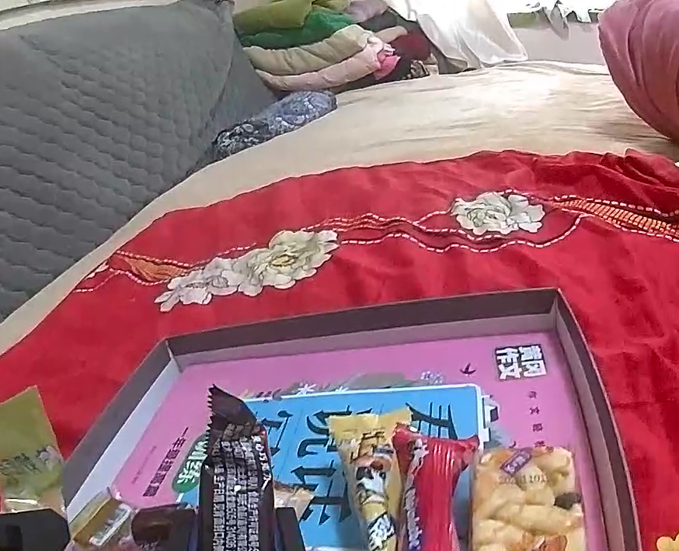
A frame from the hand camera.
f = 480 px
Q1. Can you tell how far pixel (364,37) is from the camera? (Unit: mm)
A1. Roughly 1760mm.

Q2. Is there a small wrapped sweet in view? Return a boolean.
A2. true

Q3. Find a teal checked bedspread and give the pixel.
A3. I can't tell, because I don't see any teal checked bedspread.

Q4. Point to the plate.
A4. I don't see any plate in this image.

